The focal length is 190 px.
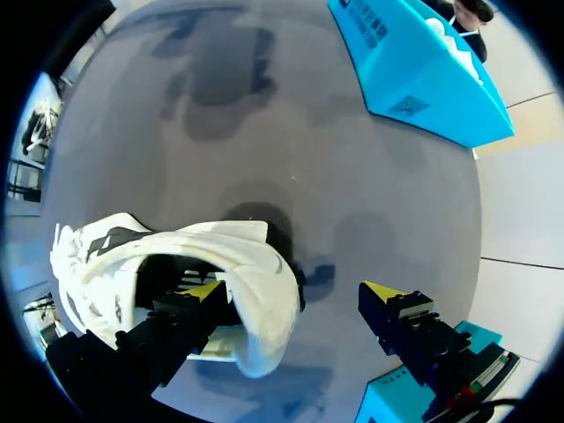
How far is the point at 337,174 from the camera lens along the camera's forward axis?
0.611 feet

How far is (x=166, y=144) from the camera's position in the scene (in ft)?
0.497

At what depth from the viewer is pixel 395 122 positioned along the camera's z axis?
206 millimetres

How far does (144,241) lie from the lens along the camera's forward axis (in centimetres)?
7.9

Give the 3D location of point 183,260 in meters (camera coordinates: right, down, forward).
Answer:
(-0.086, 0.034, 0.124)

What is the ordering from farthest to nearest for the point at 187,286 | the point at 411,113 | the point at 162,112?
the point at 411,113 > the point at 162,112 > the point at 187,286

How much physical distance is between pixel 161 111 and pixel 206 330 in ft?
0.733

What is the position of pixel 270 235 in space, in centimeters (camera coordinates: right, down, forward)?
(-2.3, 1.8, 17.2)

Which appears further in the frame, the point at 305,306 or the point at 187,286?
the point at 305,306

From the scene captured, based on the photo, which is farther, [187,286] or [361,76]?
[361,76]

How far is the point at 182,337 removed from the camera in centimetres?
5.3

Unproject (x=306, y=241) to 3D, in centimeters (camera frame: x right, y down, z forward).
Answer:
(1.1, 2.4, 17.9)

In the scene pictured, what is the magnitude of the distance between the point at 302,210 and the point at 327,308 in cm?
11.0

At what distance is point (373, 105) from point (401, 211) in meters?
0.139

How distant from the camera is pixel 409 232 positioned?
205 mm

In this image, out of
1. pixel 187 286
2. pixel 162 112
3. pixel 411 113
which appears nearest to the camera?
pixel 187 286

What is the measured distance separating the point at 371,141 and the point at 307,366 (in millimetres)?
289

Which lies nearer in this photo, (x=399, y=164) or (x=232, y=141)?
(x=232, y=141)

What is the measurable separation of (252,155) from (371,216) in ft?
0.462

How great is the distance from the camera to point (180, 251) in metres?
0.082

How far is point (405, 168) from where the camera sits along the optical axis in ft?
0.678

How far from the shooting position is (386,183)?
0.199 meters

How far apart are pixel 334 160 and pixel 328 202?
4.5 centimetres
